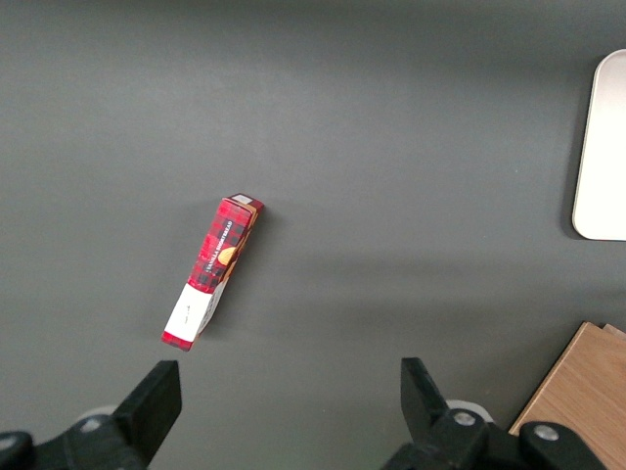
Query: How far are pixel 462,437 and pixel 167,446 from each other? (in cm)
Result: The actual distance between pixel 462,437 and pixel 167,446 is close to 68.2 cm.
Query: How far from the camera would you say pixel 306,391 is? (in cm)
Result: Looking through the camera, pixel 306,391 is about 61.1 cm away.
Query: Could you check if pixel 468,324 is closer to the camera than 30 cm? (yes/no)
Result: No
